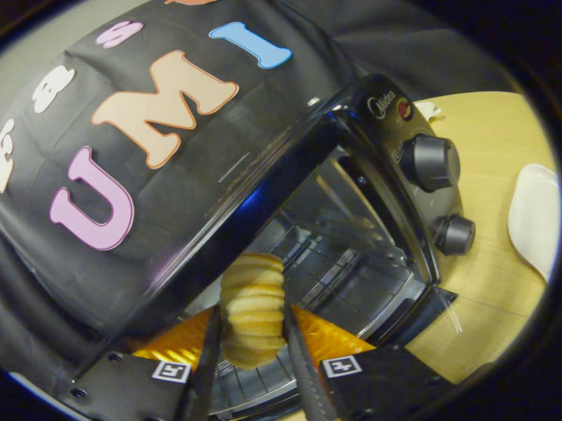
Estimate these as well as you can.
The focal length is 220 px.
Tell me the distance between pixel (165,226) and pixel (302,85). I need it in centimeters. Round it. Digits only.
65
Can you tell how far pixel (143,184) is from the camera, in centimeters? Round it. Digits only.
49
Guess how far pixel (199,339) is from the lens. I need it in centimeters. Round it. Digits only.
8
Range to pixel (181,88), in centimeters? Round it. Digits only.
46
